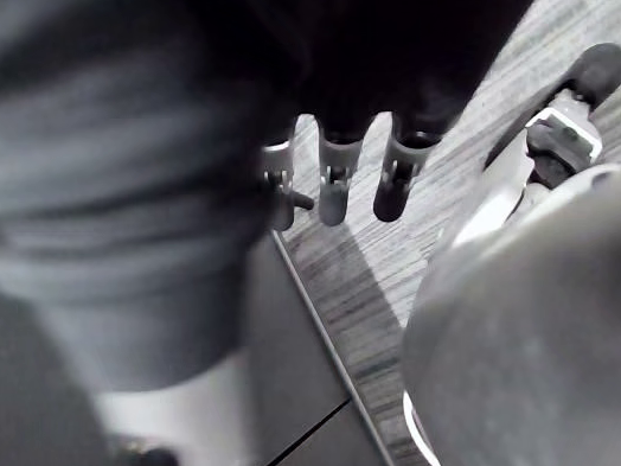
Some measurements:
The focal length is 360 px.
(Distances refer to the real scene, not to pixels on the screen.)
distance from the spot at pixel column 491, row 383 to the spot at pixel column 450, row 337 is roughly 2.9 in
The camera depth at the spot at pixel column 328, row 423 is 15.4 in.
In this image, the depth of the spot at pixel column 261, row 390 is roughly 13.5 in.
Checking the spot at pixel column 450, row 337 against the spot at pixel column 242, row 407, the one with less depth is the spot at pixel column 242, row 407.
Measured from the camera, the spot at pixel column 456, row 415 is 3.8 in away.
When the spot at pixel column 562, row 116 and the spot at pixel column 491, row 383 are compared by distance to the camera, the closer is the spot at pixel column 491, row 383.
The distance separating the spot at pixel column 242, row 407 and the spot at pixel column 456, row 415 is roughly 2.4 in.
